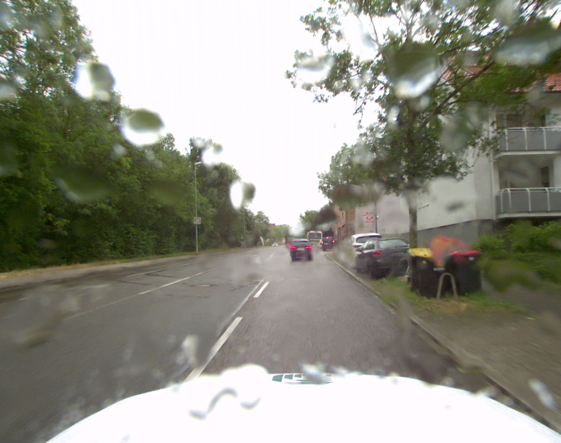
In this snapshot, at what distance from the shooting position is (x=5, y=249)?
2239 centimetres

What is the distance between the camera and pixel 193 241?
48.6 meters

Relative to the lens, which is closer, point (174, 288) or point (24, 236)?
point (174, 288)

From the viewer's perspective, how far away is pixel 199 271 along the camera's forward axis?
1637 centimetres

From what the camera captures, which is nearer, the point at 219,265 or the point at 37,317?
the point at 37,317

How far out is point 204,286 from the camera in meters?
11.1

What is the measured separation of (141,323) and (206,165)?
50897 millimetres

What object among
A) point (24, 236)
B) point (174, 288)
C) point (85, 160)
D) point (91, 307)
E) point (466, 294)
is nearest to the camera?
point (466, 294)

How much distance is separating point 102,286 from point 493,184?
16.1 m

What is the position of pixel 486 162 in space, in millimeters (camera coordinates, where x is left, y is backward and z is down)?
(-9307, -16008, -2579)

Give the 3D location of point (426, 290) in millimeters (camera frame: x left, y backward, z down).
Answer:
(-3362, -8120, 1565)

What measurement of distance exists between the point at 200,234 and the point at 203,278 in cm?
3730

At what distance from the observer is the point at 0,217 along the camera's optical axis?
60.8 feet

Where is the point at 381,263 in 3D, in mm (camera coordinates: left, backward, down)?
(-3470, -12175, 1430)

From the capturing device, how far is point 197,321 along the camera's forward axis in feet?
21.1

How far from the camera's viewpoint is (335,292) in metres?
9.61

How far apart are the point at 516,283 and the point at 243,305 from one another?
292 inches

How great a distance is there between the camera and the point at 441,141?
9314 mm

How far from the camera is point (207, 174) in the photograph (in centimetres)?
5546

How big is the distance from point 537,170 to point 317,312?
15.7 meters

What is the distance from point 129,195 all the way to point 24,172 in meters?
10.8

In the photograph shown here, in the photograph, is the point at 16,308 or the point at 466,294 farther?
the point at 16,308

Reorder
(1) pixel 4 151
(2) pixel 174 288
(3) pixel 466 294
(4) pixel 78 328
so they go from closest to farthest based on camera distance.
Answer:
(4) pixel 78 328 < (3) pixel 466 294 < (2) pixel 174 288 < (1) pixel 4 151
